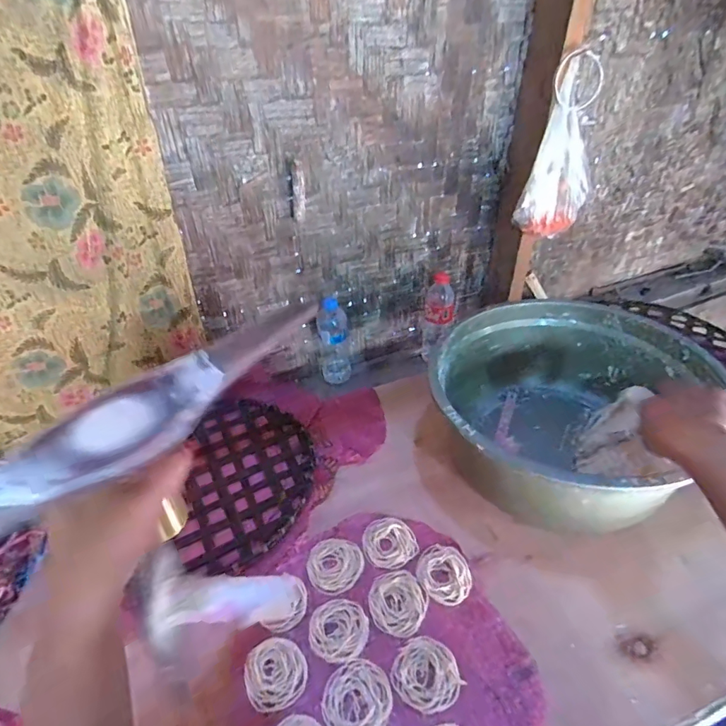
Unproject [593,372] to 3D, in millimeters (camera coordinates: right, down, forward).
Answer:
(434, 18, 846)

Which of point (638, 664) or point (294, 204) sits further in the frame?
point (294, 204)

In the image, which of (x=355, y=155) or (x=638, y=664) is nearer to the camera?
(x=638, y=664)

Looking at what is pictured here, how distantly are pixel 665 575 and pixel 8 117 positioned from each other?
104.5cm

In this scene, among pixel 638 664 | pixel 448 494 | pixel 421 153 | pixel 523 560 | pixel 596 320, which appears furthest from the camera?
pixel 421 153

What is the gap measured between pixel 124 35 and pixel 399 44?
0.436 metres

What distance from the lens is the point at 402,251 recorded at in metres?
1.036

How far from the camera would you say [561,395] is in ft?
2.854

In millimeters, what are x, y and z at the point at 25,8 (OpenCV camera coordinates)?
(-409, -430, 544)

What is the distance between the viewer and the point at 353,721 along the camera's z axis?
0.478m

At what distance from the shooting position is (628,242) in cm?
127.9

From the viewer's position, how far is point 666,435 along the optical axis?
442 millimetres

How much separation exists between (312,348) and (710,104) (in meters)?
1.175

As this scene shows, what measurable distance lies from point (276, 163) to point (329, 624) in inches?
29.38

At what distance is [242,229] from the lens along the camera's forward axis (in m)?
0.867

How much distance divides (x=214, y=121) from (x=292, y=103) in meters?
0.135

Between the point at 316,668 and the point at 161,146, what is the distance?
79.2cm

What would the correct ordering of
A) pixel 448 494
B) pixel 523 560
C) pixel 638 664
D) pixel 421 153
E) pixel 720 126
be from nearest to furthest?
pixel 638 664
pixel 523 560
pixel 448 494
pixel 421 153
pixel 720 126

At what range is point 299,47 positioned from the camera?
0.725 meters

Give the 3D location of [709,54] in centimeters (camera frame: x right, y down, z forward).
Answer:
(82.2, -73.3, 106.6)

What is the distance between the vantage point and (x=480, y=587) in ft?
1.934

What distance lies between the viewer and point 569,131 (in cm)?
85.9

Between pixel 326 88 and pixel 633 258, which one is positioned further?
pixel 633 258
